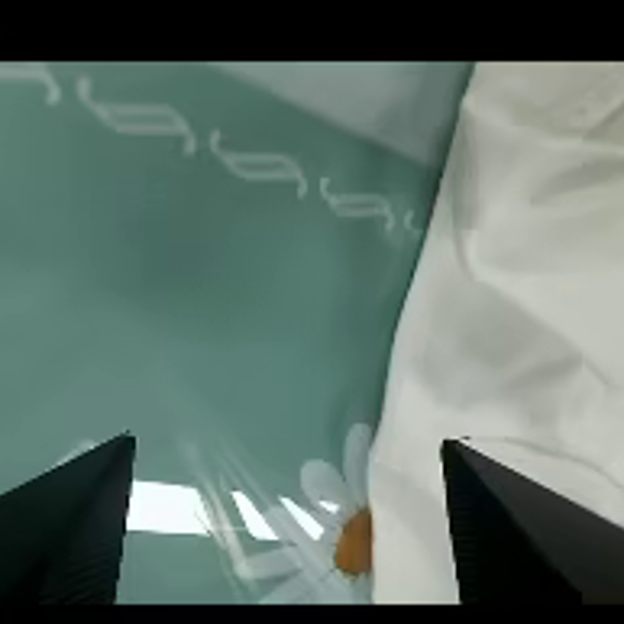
Input: Seen from the camera, which is farther off, point (299, 308) or point (75, 295)?
Output: That's point (299, 308).
Input: Quick one: how much further out is point (570, 399) than point (548, 124)?
Output: Point (570, 399) sits 73 millimetres further back.
Input: Distance of point (354, 344) from the lens?
Output: Depth: 254 millimetres.
Input: How far from the camera would you say point (40, 431) is?
Output: That's 206 millimetres.
Input: What's the distance between point (354, 344) and point (548, 124)?
Output: Somewhere around 98 millimetres.
